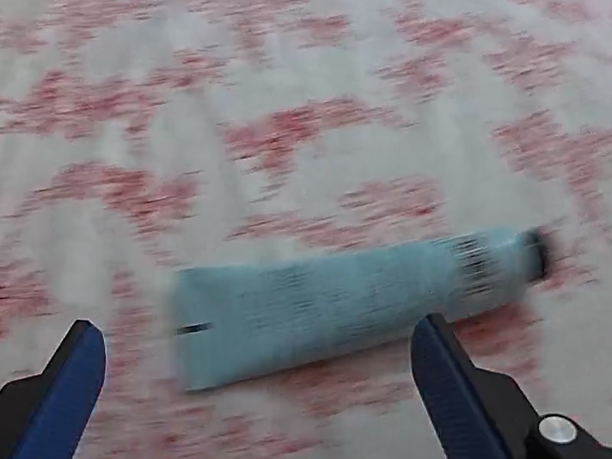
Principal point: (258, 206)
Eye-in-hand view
Operator: What is the position of the light blue tube expressed in the camera frame? Axes: x right, y down, z forward. Answer in centimeters.
Robot: (2.6, 3.2, 14.4)
